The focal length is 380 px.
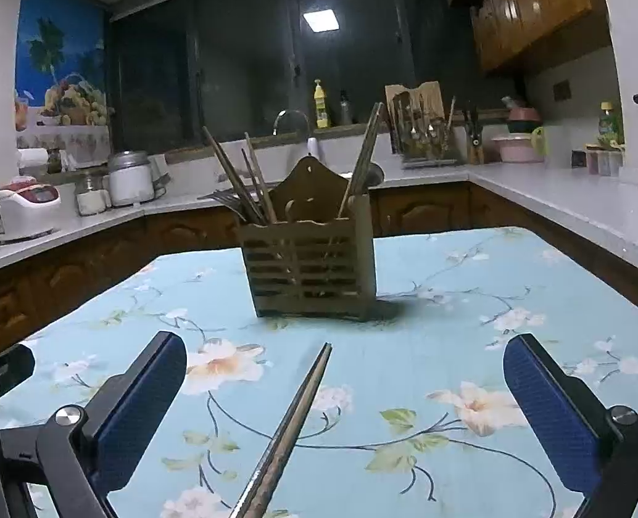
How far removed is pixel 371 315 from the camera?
1.401ft

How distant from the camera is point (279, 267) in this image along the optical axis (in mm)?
440

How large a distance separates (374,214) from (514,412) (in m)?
1.253

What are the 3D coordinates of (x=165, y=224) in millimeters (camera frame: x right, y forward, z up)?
(-698, 1620, 146)

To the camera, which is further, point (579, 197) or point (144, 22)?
point (144, 22)

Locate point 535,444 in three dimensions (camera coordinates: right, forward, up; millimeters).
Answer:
(134, 193, -122)

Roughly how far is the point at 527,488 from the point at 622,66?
0.964 meters

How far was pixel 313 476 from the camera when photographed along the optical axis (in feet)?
0.688

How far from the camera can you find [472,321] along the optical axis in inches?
14.60

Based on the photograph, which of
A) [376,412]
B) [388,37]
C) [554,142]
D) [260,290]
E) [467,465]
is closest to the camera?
[467,465]

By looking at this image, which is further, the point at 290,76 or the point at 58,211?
the point at 290,76

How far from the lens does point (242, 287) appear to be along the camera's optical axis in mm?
576

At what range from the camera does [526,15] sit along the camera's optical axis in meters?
1.000

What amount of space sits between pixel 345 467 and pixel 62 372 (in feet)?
1.092

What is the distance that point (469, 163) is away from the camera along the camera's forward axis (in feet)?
5.674

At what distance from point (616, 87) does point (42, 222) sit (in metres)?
2.134

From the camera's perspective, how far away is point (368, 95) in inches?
76.89

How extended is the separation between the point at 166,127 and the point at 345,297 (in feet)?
7.418

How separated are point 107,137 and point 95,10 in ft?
3.118

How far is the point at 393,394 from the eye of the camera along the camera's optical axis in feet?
0.926

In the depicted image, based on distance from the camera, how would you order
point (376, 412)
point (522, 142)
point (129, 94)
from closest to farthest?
point (376, 412) < point (522, 142) < point (129, 94)

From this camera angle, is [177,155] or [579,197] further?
[177,155]

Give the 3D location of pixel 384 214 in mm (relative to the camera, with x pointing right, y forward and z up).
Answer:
(252, 1438, 170)
